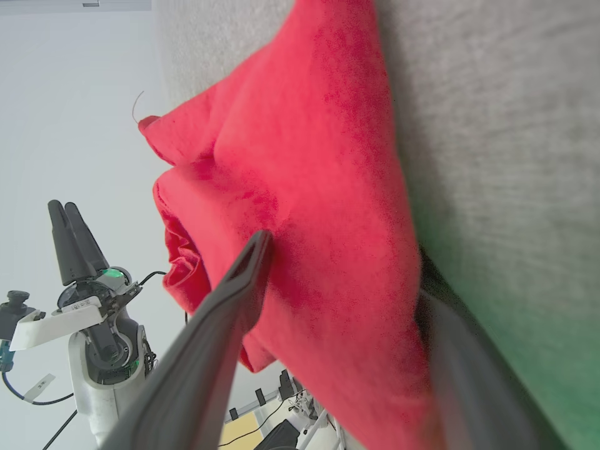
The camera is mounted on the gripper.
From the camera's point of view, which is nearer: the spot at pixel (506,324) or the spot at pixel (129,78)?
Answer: The spot at pixel (506,324).
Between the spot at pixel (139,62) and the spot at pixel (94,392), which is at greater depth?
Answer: The spot at pixel (139,62).
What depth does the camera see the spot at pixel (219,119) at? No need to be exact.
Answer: Approx. 15cm.
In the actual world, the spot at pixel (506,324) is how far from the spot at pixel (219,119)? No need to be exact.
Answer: Approx. 14cm.
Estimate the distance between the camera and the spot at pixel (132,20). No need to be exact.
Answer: Approx. 80cm.
